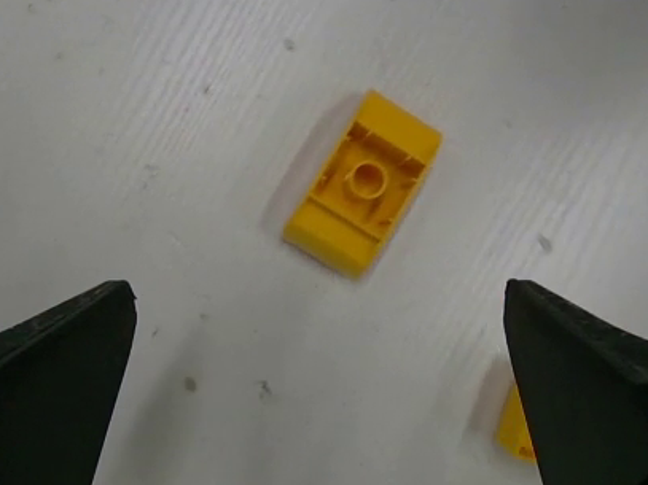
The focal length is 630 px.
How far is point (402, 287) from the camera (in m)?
0.234
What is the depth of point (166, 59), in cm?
22.5
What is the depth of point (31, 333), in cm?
10.8
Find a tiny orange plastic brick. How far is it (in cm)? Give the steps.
Position in the image: (368, 185)
Edge pixels: (321, 259), (410, 114)
Size in pixels = sqrt((410 - 321)^2 + (259 - 114)^2) = 170 px
True size ≈ 5.9 cm
Depth = focal length * true size / size in pixels = 630 * 5.9 / 170 = 21.9 cm
